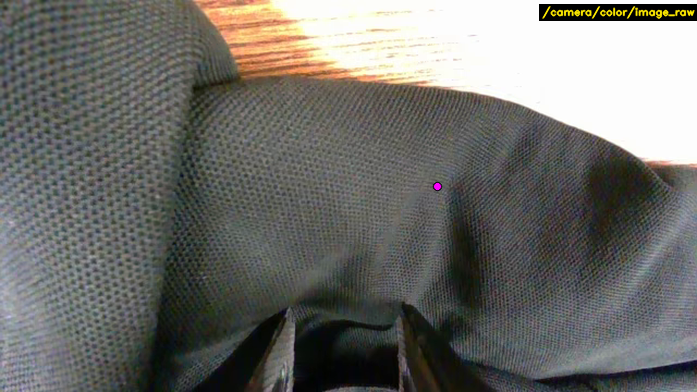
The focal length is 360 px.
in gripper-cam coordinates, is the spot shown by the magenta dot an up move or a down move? Up.
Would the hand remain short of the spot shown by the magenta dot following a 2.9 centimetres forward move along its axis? No.
